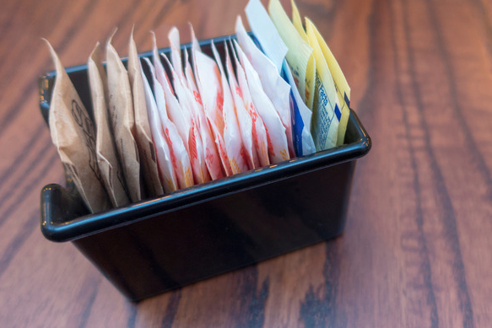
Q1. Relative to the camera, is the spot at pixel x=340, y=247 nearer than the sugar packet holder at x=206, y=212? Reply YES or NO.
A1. NO

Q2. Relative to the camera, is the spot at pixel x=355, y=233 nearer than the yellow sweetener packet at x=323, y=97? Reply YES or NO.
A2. NO

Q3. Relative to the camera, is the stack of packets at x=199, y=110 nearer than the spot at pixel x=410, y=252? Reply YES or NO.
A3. YES

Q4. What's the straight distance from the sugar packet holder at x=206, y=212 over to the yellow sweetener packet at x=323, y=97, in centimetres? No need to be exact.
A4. 5

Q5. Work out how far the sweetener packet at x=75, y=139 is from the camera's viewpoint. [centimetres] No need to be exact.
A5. 16

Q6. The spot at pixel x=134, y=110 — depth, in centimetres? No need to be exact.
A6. 17

